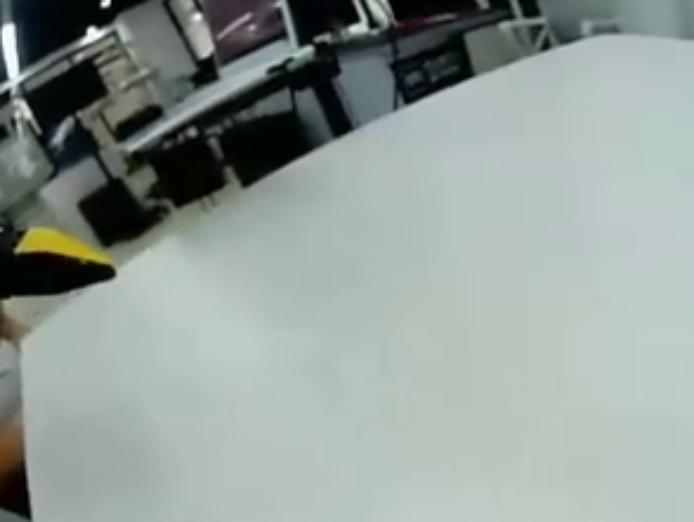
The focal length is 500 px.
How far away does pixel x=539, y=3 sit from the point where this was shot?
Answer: Approximately 2098 mm.
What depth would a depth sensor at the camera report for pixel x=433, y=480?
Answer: Approximately 155 mm.
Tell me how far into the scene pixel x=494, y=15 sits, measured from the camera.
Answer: Approximately 2140 mm.
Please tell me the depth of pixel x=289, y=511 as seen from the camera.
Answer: Approximately 161 mm.
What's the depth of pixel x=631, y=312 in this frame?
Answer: Approximately 195 mm.
